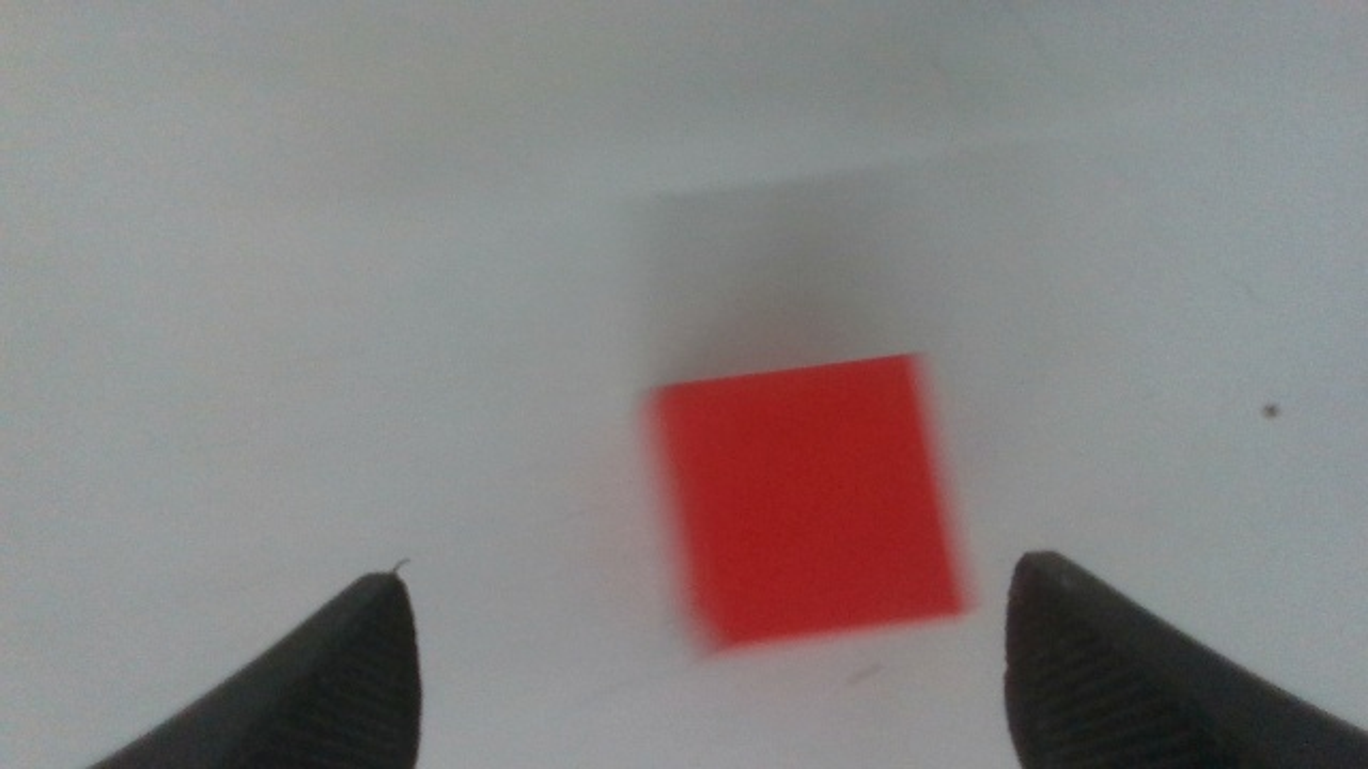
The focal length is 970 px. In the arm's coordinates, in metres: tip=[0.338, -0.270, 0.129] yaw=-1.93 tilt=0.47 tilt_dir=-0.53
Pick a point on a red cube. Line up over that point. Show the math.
Red cube: pixel (806, 496)
Going straight down, the gripper lands at: (685, 567)
Gap right in the picture ≈ 0.024 m
Gap up in the picture ≈ 0.013 m
Picture right, in the arm's axes = (cos(yaw), sin(yaw)) = (cos(-1.93), sin(-1.93)) = (-0.352, -0.936)
Picture up, in the arm's axes = (-sin(yaw), cos(yaw)) = (0.936, -0.352)
Move = gap right × picture right + gap up × picture up = 0.024 × (-0.352, -0.936) + 0.013 × (0.936, -0.352) = (0.004, -0.027) m
New position = tip + move = (0.338, -0.270) + (0.004, -0.027) = (0.342, -0.297) m
Distance to move = √(0.004² + (-0.027)²) = 0.027 m
Lined up already (within 0.02 m)? 0.027 ≥ 0.02, so no
